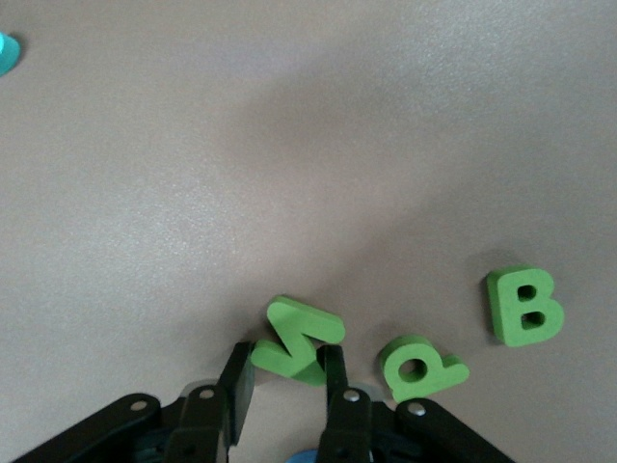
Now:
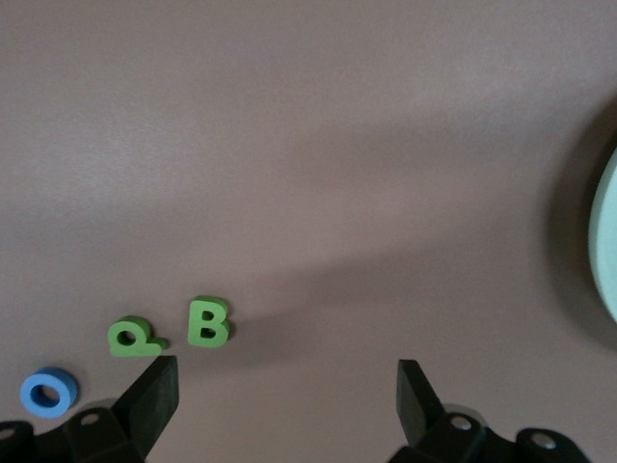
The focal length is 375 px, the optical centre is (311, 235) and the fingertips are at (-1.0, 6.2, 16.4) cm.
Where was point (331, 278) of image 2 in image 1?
out of view
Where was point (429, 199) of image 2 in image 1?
out of view
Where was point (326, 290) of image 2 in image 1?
out of view
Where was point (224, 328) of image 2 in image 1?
[556, 304]
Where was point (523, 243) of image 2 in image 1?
out of view
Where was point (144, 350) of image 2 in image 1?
[443, 380]
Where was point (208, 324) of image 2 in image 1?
[531, 306]
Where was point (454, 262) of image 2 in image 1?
out of view
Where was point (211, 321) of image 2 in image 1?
[534, 299]
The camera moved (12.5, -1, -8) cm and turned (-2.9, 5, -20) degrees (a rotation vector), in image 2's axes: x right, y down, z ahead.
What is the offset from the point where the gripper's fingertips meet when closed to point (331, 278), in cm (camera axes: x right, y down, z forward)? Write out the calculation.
Same point in image 1: out of view, so can't triangulate
Estimated depth ≈ 23.8 cm
Right of the camera = (x − centre x) × depth / focal length = (331 − 311) × 23.8 / 375 = 1.3 cm
Down from the camera = (y − centre y) × depth / focal length = (278 − 235) × 23.8 / 375 = 2.7 cm
From the fingertips = (right, down, depth) − fingertips = (1.3, 2.7, 23.8) − (-1.0, 6.2, 16.4) = (2.3, -3.5, 7.4) cm
Would closing now pinch that exact spot? no
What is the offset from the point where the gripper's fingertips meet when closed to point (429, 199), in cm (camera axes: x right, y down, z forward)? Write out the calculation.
Same point in image 1: out of view, so can't triangulate
Estimated depth ≈ 22.9 cm
Right of the camera = (x − centre x) × depth / focal length = (429 − 311) × 22.9 / 375 = 7.2 cm
Down from the camera = (y − centre y) × depth / focal length = (199 − 235) × 22.9 / 375 = -2.2 cm
From the fingertips = (right, down, depth) − fingertips = (7.2, -2.2, 22.9) − (-1.0, 6.2, 16.4) = (8.2, -8.4, 6.5) cm
Would closing now pinch that exact spot? no
